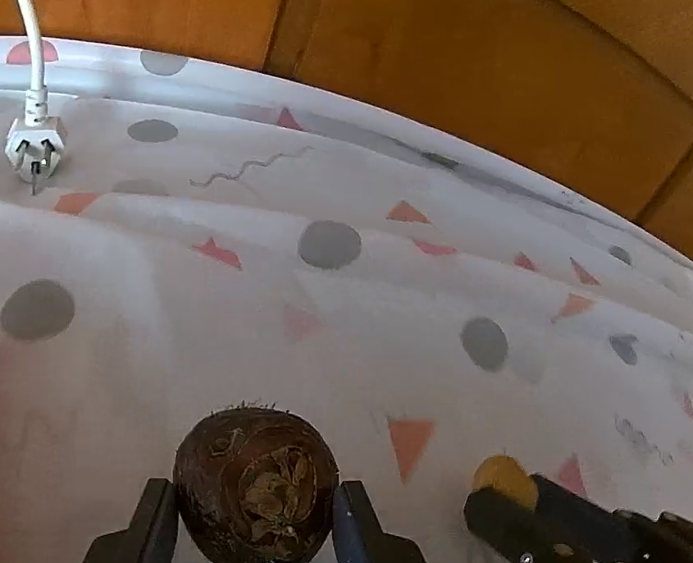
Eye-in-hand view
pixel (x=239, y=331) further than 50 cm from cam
Nope
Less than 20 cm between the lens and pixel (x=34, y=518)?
Yep
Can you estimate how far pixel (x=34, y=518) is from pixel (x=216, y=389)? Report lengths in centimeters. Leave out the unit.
8.2
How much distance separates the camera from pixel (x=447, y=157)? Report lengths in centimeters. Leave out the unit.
38.3
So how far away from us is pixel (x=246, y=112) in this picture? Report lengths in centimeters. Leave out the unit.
32.5
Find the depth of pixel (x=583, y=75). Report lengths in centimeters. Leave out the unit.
35.6
